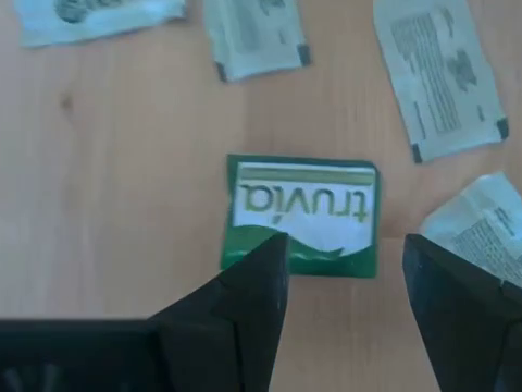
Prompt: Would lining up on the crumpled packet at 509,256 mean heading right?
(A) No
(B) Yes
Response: B

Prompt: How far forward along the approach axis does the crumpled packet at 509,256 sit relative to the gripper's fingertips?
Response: 0.7 cm

